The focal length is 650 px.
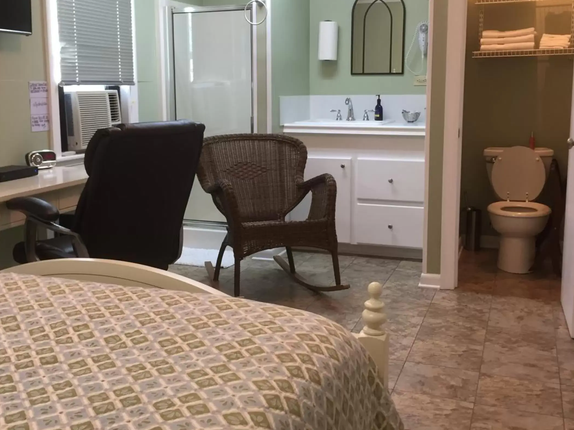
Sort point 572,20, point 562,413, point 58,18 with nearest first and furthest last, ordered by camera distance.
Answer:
point 562,413 < point 58,18 < point 572,20

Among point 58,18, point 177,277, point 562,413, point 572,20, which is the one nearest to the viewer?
point 177,277

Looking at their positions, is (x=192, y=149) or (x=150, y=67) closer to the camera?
(x=192, y=149)

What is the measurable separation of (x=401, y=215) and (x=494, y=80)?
115 cm

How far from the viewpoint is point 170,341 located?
3.55 ft

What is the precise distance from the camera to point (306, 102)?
4966mm

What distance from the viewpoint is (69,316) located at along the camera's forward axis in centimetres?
119

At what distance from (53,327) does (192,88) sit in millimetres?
3539

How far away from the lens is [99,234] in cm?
239

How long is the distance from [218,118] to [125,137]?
2246mm

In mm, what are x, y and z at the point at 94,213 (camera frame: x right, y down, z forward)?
(-709, -5, 2353)

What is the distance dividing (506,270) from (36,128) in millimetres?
2850

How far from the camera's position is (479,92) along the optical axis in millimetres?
4453

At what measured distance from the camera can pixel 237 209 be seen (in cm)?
333

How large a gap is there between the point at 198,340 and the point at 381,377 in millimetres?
474

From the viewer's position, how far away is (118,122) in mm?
4025

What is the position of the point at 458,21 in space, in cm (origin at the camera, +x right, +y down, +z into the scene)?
(88, -99, 334)

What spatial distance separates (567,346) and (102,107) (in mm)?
2805

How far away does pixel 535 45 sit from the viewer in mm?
4140

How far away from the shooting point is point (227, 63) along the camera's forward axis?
4.37 metres

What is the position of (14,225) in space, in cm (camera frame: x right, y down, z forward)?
(-112, 5, 260)

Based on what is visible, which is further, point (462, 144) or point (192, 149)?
point (462, 144)
